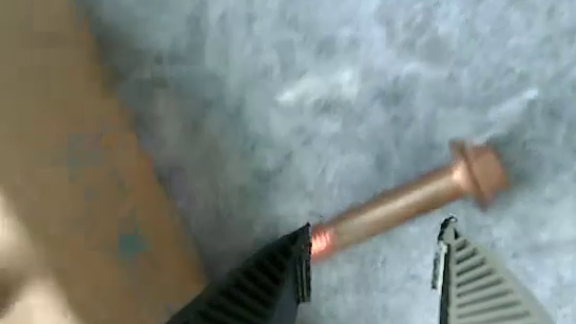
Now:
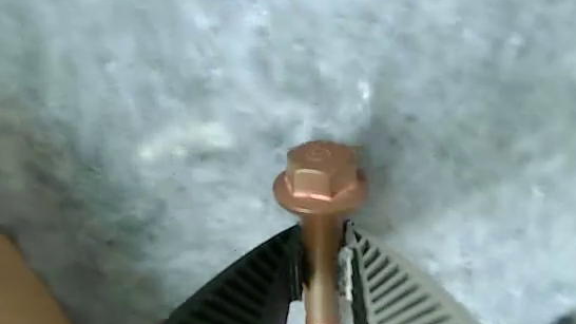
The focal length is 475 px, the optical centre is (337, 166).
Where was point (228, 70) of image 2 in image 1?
[356, 30]
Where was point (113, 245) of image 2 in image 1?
[244, 192]
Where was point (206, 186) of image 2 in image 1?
[328, 141]
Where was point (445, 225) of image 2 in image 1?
[559, 197]
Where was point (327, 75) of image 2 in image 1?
[447, 36]
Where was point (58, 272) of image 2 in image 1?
[197, 214]
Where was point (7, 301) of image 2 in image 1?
[157, 229]
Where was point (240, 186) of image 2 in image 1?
[358, 143]
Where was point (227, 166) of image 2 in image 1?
[348, 122]
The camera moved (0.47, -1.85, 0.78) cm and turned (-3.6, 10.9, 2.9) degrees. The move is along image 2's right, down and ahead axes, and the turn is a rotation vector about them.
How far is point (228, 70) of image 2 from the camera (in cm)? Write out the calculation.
Match in image 1: (356, 30)
Lens distortion: small
Corrected for the turn = (356, 30) rotated by (3.6, -10.9, -2.9) degrees = (257, -3)
Disparity in y = -3 - 70 = -73 px
Pixels from centre = -3 - 166 = -169 px
Depth = (focal length × move down - pixels from centre × move ahead) / disparity = (475 × (-1.85) - (-169) × 0.78) / (-73) = (-878.75 - (-131.82)) / (-73) = -746.93 / (-73) = 10.2 cm
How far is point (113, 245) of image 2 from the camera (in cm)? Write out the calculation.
Match in image 1: (244, 192)
Lens distortion: small
Corrected for the turn = (244, 192) rotated by (3.6, -10.9, -2.9) degrees = (146, 170)
Disparity in y = 170 - 245 = -75 px
Pixels from centre = 170 - 166 = 4 px
Depth = (focal length × move down - pixels from centre × move ahead) / disparity = (475 × (-1.85) - 4 × 0.78) / (-75) = (-878.75 - 3.12) / (-75) = -881.87 / (-75) = 11.8 cm
